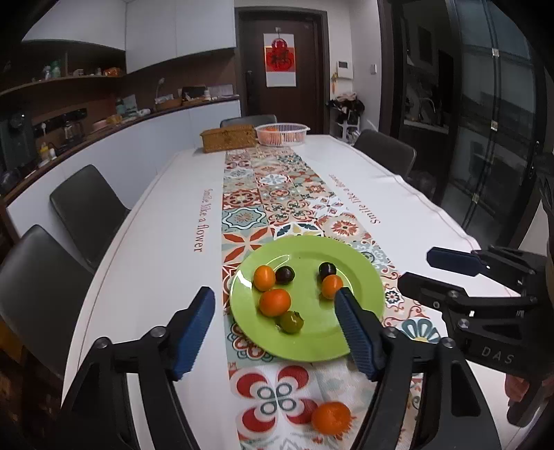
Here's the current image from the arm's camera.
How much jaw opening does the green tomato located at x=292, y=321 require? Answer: 1.1 in
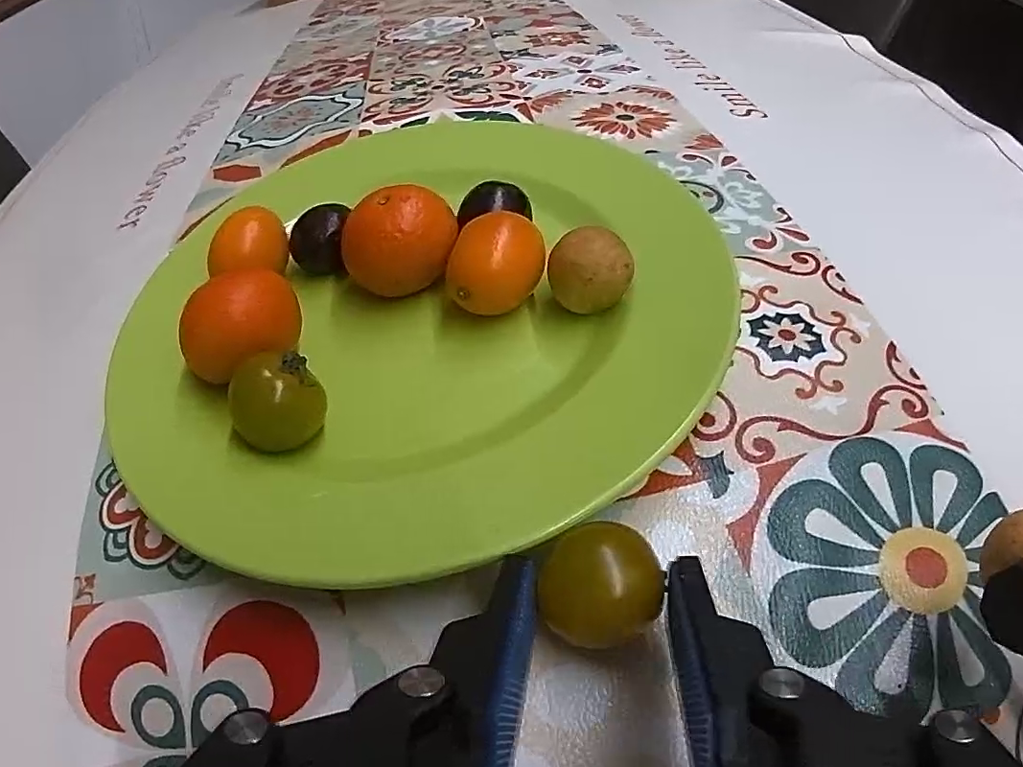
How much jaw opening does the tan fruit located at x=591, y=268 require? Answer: 1.1 in
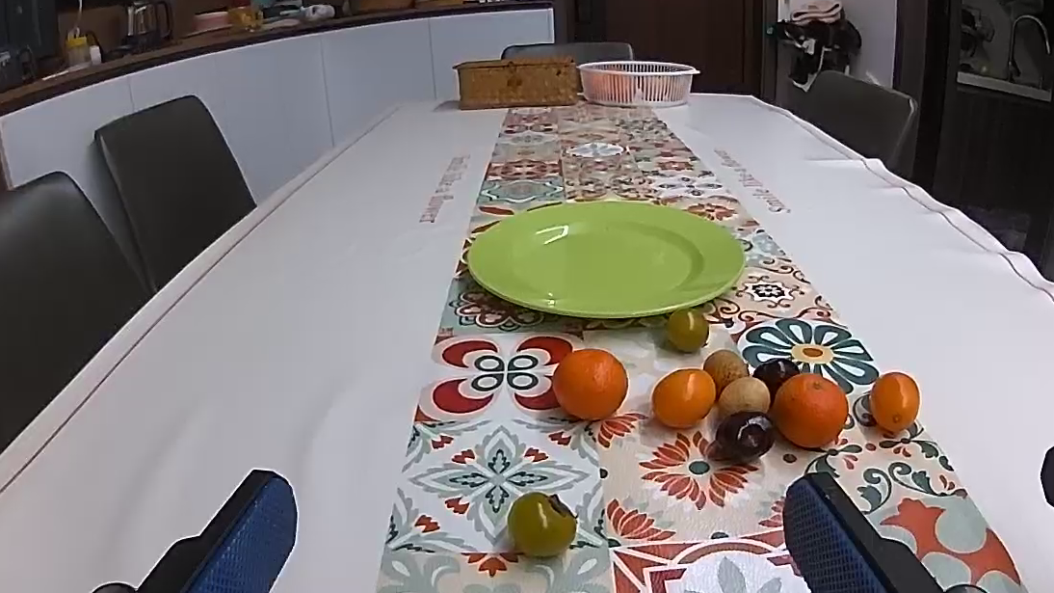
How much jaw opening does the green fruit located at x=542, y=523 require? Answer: 1.1 in
